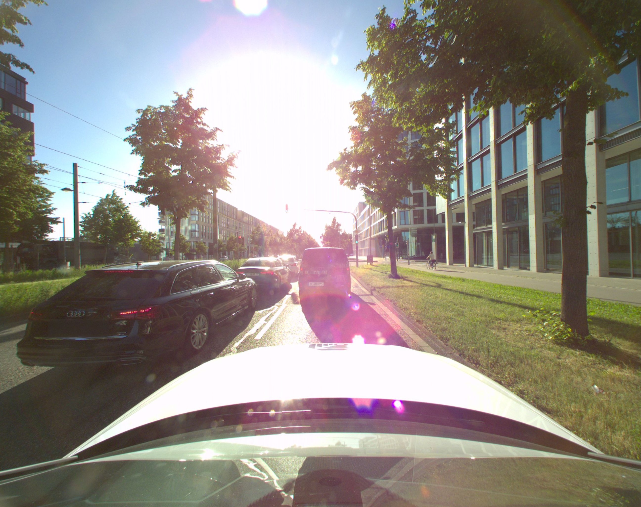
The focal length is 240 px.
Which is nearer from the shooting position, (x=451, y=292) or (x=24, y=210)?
(x=451, y=292)

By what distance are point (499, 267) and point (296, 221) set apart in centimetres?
5588

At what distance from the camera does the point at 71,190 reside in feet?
63.0

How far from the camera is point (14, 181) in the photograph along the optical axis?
46.3ft

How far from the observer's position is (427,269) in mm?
23261

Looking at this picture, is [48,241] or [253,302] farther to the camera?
[48,241]

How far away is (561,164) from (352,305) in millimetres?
5326

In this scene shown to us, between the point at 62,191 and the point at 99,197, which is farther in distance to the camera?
the point at 99,197

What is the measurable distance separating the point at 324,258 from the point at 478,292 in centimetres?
534

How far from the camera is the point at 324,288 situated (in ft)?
25.1

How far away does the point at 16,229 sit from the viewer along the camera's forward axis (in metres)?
22.4

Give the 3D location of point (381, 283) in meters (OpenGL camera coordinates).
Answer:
(2.46, -1.36, -10.42)

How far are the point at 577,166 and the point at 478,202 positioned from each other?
2612cm

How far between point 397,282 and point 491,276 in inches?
312

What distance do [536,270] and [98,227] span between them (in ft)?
158

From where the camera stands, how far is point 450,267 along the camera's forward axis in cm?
2365

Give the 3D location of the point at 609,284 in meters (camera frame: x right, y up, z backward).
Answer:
(12.17, -1.35, -10.24)

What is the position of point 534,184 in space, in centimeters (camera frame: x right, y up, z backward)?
(1452, 461, -1665)

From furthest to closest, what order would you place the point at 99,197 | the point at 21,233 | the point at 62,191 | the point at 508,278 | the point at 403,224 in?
the point at 403,224, the point at 99,197, the point at 21,233, the point at 62,191, the point at 508,278

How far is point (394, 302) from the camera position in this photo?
6838 millimetres

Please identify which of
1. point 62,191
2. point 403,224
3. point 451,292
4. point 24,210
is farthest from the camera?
point 403,224

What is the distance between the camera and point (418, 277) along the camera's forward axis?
13.9 m

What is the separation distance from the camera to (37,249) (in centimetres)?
2701
